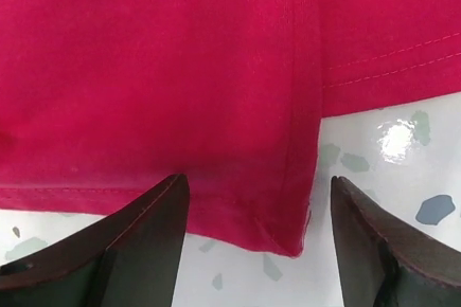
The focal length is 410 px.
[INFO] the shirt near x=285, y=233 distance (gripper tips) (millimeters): 27
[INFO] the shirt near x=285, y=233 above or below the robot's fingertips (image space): below
